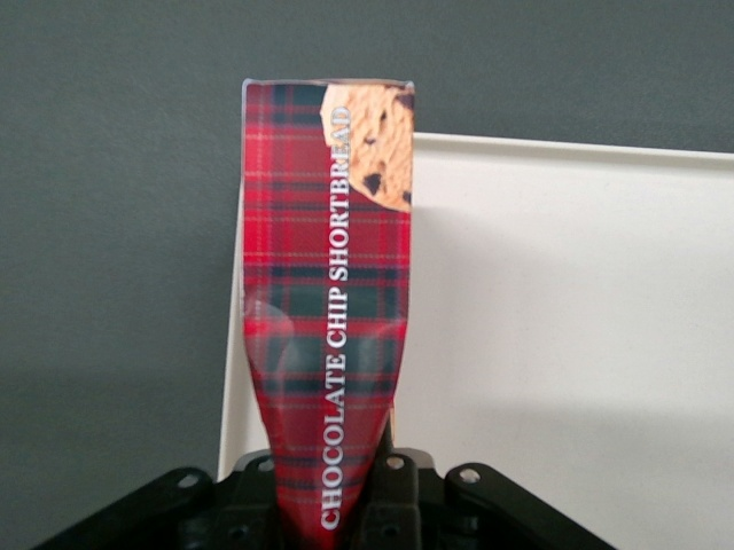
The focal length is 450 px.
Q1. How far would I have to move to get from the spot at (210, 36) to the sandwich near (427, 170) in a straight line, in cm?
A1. I can't find the sandwich in this picture.

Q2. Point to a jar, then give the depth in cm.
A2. I can't see the jar here.

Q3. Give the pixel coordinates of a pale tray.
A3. (551, 344)

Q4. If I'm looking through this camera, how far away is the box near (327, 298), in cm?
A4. It's about 9.3 cm away.

